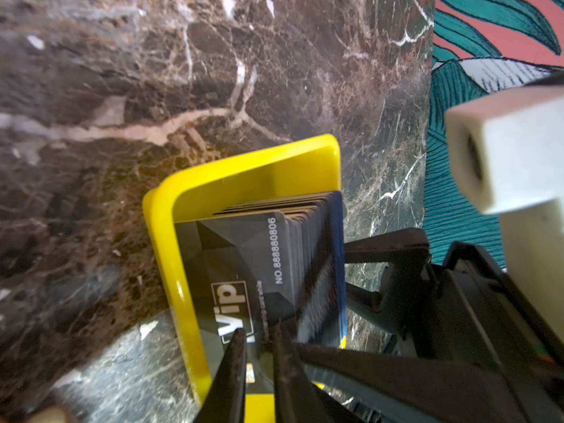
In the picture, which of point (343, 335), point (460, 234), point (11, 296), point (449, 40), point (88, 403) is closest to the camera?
point (11, 296)

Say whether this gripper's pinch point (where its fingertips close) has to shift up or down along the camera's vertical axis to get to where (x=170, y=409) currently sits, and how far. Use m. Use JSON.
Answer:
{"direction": "down", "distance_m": 0.043}

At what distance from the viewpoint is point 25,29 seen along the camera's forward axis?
59 mm

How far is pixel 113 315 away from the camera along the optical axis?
0.09 metres

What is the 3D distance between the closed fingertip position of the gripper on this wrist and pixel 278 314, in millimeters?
14

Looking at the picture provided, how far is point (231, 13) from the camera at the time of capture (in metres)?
0.11

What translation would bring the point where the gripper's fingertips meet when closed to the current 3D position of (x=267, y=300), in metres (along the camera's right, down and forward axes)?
(0.004, -0.013, 0.007)

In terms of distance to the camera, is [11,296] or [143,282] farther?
[143,282]

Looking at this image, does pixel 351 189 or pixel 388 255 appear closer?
pixel 388 255

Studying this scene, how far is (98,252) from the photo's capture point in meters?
0.08

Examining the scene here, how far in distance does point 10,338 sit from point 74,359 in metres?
0.02

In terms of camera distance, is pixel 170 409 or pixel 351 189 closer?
pixel 170 409

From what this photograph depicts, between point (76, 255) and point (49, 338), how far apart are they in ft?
0.09

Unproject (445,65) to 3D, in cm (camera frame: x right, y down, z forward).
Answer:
(28.2, -23.9, 44.0)

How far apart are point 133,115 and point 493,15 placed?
1.773 feet

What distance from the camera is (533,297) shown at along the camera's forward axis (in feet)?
0.35

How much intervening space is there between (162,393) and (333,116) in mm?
198

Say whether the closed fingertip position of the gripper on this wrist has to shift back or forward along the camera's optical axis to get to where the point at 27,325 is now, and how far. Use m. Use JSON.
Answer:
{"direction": "back", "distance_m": 0.026}

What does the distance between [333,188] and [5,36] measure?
0.425 feet

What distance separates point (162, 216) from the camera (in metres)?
0.06

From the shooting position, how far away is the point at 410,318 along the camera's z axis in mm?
157

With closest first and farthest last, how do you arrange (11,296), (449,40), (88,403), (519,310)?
(11,296), (88,403), (519,310), (449,40)

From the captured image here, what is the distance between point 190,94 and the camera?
0.328 ft

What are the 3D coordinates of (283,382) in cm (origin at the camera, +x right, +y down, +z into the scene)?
(0.0, 4.4, 6.8)

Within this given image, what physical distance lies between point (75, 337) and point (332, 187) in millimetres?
124

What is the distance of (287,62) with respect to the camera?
144 millimetres

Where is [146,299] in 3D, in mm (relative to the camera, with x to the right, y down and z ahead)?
(-59, 35, 98)
